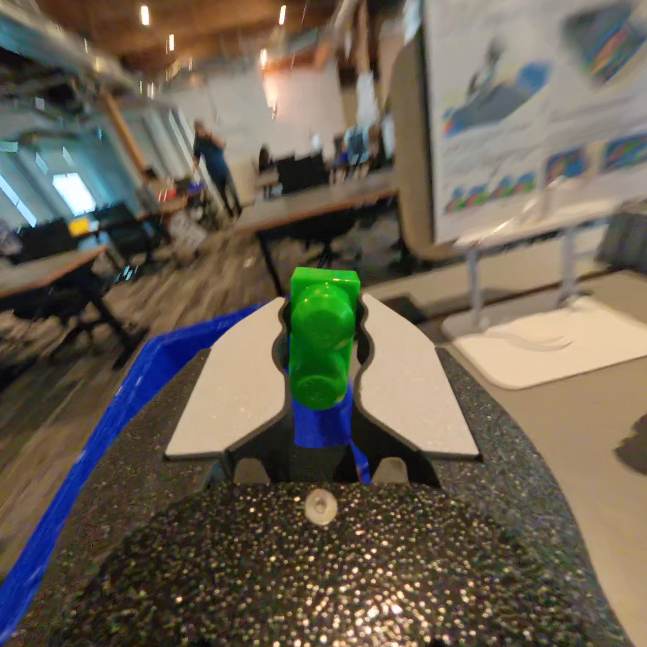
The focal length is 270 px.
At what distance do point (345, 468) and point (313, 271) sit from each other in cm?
9.0

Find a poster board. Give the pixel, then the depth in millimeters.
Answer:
(525,122), 305 millimeters

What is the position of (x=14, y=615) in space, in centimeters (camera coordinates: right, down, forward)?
(-20.1, 19.0, 17.7)

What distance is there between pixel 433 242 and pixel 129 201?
5.92 metres

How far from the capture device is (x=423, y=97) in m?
0.28

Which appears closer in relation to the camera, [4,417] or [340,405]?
[340,405]

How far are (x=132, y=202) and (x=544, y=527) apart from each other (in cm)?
597.0

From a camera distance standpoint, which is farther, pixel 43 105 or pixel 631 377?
pixel 43 105

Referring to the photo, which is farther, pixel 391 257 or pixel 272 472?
pixel 391 257

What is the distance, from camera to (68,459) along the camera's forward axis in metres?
1.42

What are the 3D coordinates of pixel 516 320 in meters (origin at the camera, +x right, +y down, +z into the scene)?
(0.299, -0.004, 0.420)

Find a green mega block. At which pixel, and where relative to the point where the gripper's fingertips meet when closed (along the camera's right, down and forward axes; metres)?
(320, 336), offset (-0.001, 0.017, -0.031)

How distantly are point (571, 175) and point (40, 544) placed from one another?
2.090 feet

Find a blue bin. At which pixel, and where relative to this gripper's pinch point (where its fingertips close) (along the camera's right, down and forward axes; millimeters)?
(147, 371), offset (-249, 79, 241)

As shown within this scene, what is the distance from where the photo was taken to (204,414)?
0.07m

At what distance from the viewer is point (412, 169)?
0.31 m

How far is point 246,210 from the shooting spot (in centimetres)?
200.2

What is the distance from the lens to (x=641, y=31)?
27.2 cm

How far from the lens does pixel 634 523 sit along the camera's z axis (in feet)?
0.71

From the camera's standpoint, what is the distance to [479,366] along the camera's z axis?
1.221ft
